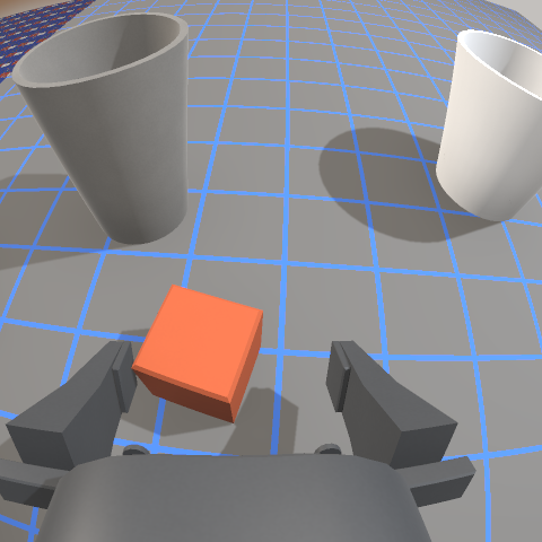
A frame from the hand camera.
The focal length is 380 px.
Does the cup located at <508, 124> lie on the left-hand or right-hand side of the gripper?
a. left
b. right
b. right
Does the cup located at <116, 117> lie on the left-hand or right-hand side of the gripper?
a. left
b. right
a. left
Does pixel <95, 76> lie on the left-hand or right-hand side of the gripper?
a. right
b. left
b. left
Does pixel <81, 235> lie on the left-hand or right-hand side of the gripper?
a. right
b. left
b. left
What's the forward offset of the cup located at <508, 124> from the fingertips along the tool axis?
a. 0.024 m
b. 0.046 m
b. 0.046 m
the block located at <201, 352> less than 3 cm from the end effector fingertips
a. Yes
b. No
a. Yes
